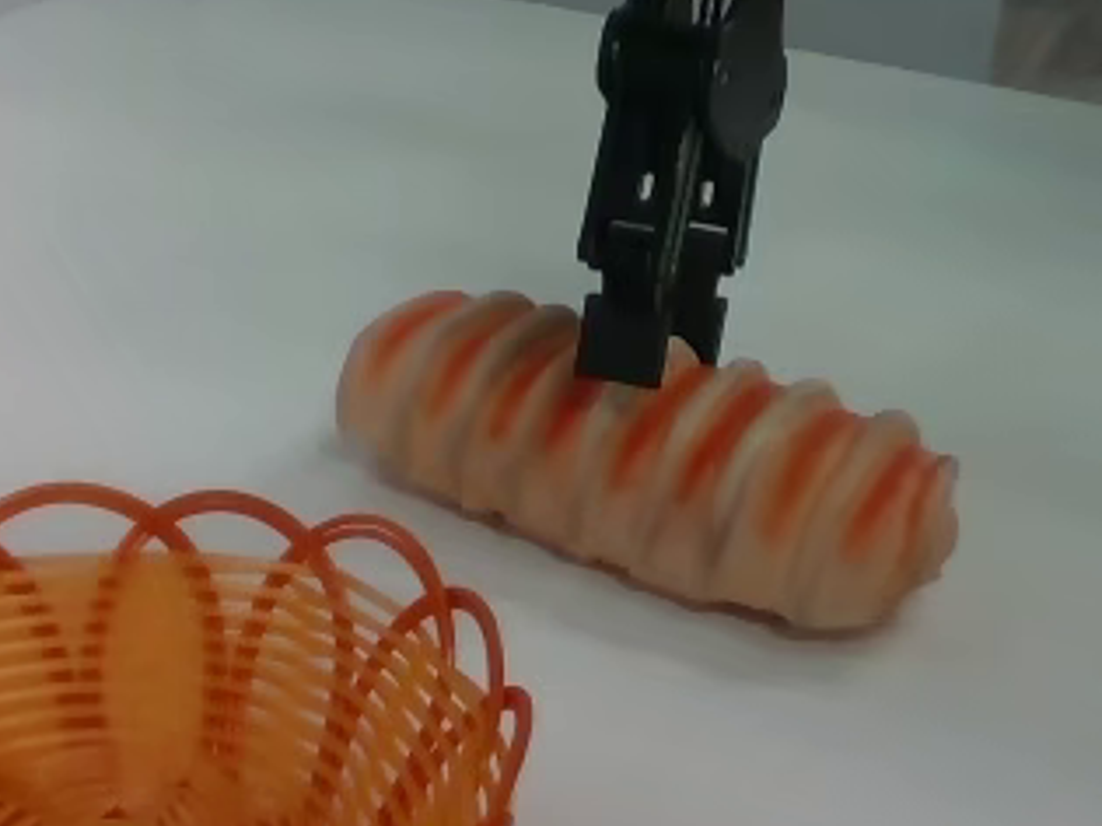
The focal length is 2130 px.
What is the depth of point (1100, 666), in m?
0.433
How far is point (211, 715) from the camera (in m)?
0.364
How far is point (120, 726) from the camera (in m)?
0.360
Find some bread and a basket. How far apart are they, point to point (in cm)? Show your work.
Bread: at (736, 488), depth ≈ 42.9 cm
Basket: at (148, 775), depth ≈ 35.4 cm
Offset in the image plane ≈ 10.9 cm
Depth offset = 42.9 - 35.4 = 7.5 cm
Distance = sqrt(offset in the image plane^2 + depth offset^2) = sqrt(10.9^2 + 7.5^2) = 13.2 cm
